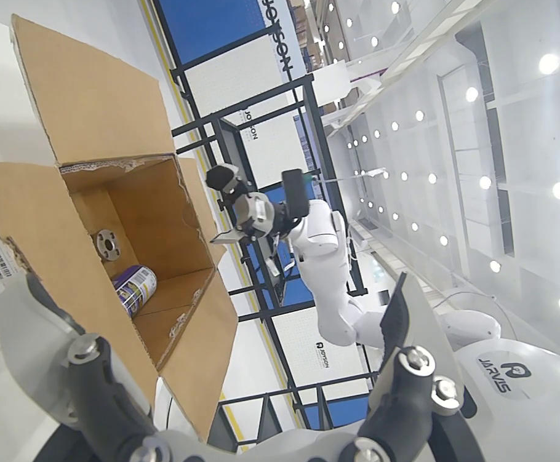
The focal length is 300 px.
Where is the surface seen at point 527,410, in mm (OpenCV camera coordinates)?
(300, 214, 335)

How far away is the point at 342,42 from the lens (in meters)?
5.569

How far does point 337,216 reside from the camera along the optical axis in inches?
23.93

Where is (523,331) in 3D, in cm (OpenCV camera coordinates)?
(368.4, 149.7, 439.5)

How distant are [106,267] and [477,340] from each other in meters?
0.680

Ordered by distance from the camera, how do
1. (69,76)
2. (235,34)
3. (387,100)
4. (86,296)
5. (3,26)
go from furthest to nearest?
1. (387,100)
2. (235,34)
3. (3,26)
4. (69,76)
5. (86,296)

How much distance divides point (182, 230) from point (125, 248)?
4.58 inches

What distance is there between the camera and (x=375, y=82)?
5.365 metres

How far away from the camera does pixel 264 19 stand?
9.703 feet

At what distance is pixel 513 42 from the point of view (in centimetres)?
395.3

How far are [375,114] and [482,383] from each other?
664.4 cm

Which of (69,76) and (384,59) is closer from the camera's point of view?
(69,76)

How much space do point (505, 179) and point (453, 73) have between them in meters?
1.746

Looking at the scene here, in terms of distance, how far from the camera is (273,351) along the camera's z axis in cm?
352.4

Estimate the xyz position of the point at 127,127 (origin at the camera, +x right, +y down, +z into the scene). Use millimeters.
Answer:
(-197, -134, 378)

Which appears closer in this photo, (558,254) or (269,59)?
(269,59)

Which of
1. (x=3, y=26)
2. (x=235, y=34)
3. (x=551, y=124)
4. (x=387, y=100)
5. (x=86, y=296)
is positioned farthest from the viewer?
(x=387, y=100)

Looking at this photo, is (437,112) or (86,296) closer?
(86,296)

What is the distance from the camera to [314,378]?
3.608 meters

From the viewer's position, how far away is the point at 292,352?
353.0cm

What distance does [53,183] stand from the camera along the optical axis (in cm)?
22.7

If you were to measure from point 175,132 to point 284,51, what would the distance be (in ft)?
8.149

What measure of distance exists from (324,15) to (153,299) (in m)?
6.350
